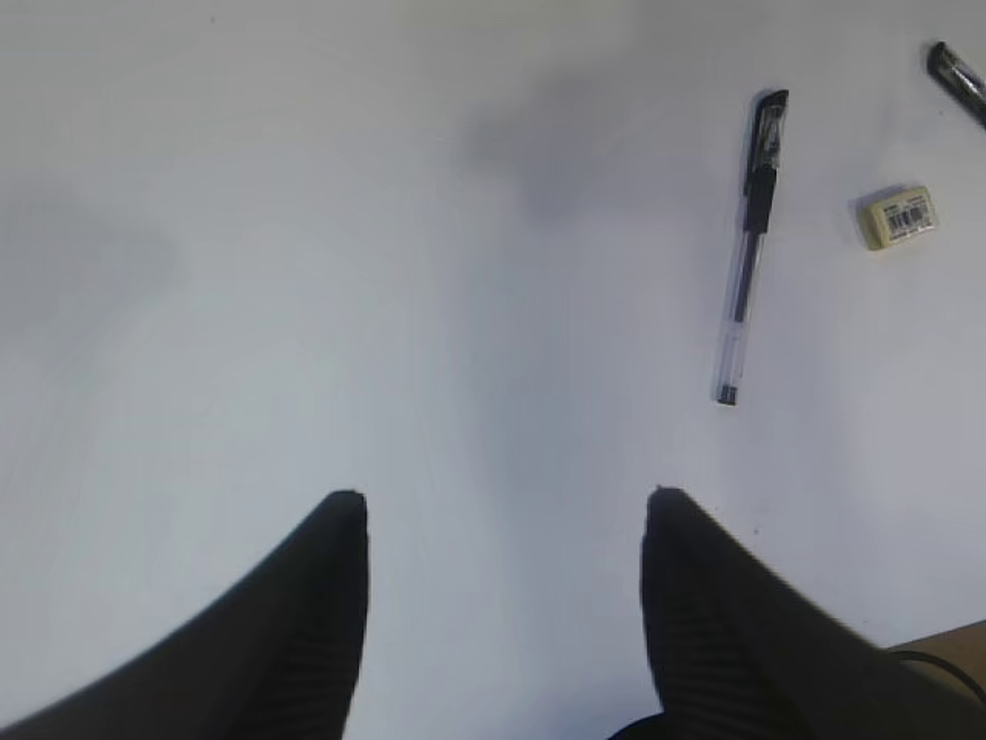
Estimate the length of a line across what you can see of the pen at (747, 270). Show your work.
Actual size ≈ 14.9 cm
Edges: (728, 404), (773, 93)
Size in the image = √((773 − 728)² + (404 − 93)²) = 314 px
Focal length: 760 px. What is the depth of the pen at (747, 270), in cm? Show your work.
Distance = focal length × actual size ÷ size in the image = 760 × 14.9 ÷ 314 = 36.1 cm
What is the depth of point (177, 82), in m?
0.327
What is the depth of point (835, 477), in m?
0.374
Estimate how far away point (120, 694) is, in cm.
6.8
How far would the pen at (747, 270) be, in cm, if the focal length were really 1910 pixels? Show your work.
Distance = focal length × actual size ÷ size in the image = 1910 × 14.9 ÷ 314 = 90.6 cm
